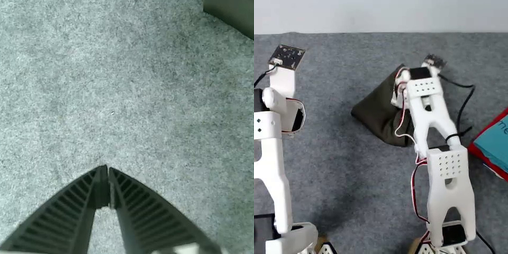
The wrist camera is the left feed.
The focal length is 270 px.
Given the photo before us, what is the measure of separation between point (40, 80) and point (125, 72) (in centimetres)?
8.0

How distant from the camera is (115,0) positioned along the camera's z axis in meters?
0.24

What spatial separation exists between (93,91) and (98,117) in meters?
0.03

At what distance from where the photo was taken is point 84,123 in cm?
25.3

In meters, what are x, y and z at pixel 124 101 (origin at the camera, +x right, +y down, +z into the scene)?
(-0.002, -0.024, 0.248)

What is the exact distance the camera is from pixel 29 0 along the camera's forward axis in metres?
0.24

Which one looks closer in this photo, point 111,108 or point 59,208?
point 59,208

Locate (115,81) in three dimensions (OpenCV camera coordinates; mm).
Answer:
(-11, -42, 246)

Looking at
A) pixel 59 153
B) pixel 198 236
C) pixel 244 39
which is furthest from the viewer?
pixel 59 153

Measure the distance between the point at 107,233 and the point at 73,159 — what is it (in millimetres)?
81

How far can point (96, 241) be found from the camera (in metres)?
0.27

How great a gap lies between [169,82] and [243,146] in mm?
89

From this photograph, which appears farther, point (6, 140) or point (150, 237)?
point (6, 140)

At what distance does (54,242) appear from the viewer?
0.266 ft

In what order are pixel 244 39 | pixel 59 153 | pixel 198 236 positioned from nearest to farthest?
pixel 198 236, pixel 244 39, pixel 59 153

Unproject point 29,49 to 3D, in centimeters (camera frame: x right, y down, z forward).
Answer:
(-9.1, -7.2, 24.7)

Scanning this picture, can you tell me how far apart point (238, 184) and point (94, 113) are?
0.493 feet

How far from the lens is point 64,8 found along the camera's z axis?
24.1cm

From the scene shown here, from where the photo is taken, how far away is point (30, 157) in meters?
0.26

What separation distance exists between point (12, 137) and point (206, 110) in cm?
18.6

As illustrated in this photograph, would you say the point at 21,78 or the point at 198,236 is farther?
the point at 21,78

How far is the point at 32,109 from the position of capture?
0.832 feet

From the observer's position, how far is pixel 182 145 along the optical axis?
0.818 ft
